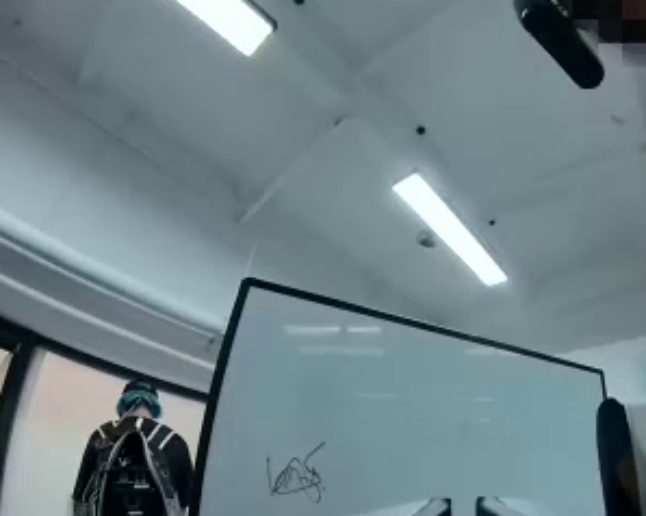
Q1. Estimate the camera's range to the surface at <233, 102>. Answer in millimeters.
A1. About 2265 millimeters from the camera.

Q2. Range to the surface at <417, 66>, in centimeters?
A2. Close to 186.3 centimeters.

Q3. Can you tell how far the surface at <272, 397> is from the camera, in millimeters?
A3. I'd say 668 millimeters.

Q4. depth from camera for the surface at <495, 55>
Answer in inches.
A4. 65.3 inches or so.

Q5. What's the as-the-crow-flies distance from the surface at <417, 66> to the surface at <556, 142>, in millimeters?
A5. My estimate is 1041 millimeters.

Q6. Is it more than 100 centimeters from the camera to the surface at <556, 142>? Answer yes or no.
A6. yes

